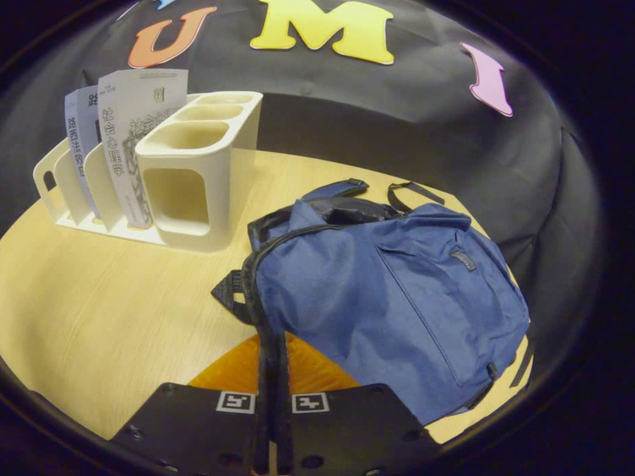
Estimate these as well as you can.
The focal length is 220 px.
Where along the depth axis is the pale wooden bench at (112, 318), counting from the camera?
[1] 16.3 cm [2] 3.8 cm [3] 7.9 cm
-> 1
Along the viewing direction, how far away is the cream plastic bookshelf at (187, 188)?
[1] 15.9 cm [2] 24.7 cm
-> 2
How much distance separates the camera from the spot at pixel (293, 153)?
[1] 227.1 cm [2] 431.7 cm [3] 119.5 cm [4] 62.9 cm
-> 4
